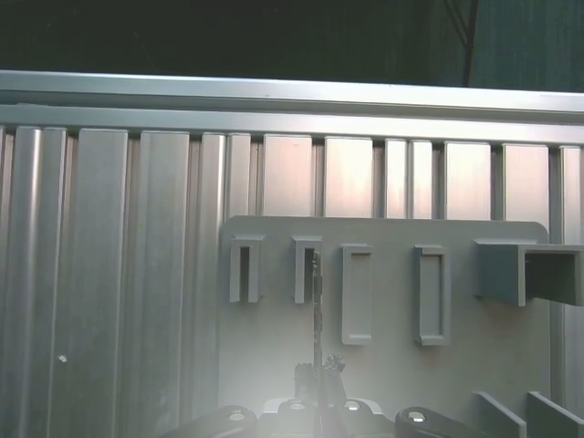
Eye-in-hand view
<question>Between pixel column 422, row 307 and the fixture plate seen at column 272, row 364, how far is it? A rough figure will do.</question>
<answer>approx. 10cm</answer>
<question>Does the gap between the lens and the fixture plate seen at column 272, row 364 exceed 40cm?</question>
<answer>no</answer>
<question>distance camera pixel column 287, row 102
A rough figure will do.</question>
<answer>approx. 23cm</answer>
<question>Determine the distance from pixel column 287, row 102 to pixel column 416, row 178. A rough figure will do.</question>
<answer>approx. 10cm</answer>
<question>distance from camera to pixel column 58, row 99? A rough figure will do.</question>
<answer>approx. 23cm</answer>
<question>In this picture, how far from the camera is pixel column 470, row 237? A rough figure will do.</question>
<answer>approx. 23cm</answer>
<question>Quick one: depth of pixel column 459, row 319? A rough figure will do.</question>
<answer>approx. 22cm</answer>
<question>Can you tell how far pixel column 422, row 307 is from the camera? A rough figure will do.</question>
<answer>approx. 22cm</answer>
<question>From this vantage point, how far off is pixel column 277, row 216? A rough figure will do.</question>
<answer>approx. 23cm</answer>
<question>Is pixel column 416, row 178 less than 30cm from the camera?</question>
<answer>yes</answer>
